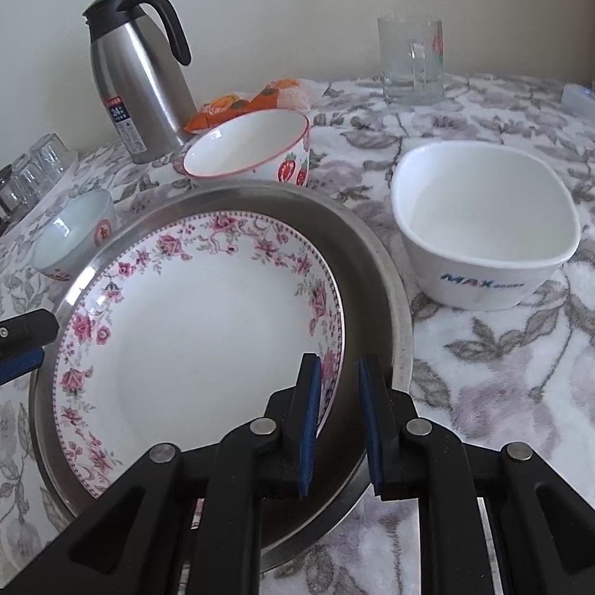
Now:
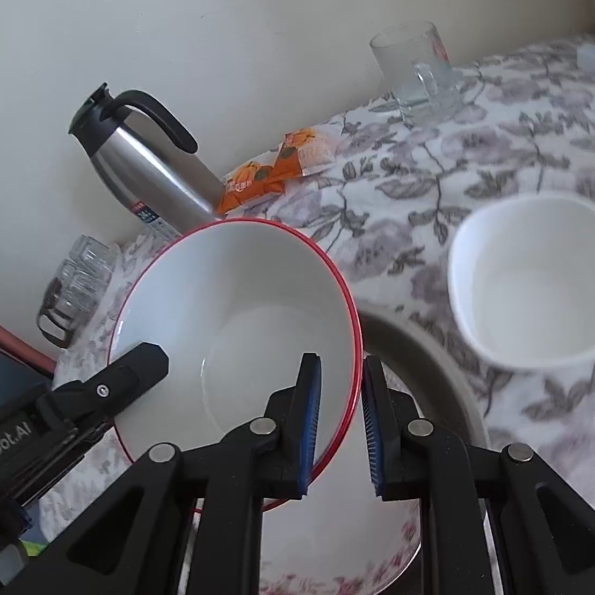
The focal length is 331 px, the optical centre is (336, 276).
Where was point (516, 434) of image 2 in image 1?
[439, 368]
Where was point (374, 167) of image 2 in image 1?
[344, 122]
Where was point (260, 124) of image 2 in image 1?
[250, 71]
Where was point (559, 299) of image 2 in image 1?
[498, 253]
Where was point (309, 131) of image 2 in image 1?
[294, 80]
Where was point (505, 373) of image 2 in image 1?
[433, 304]
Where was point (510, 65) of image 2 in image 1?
[499, 83]
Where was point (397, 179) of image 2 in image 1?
[363, 132]
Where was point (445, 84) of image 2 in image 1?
[433, 77]
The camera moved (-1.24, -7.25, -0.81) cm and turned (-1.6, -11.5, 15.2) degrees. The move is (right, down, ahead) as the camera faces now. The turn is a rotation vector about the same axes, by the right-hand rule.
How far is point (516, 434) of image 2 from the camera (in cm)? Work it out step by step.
Same point in image 1: (439, 368)
Lens distortion: too large to triangulate
Depth by eye ≈ 16.6 cm
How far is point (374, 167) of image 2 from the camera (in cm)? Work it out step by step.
Same point in image 1: (344, 122)
Lens distortion: too large to triangulate
Depth by eye ≈ 35.0 cm
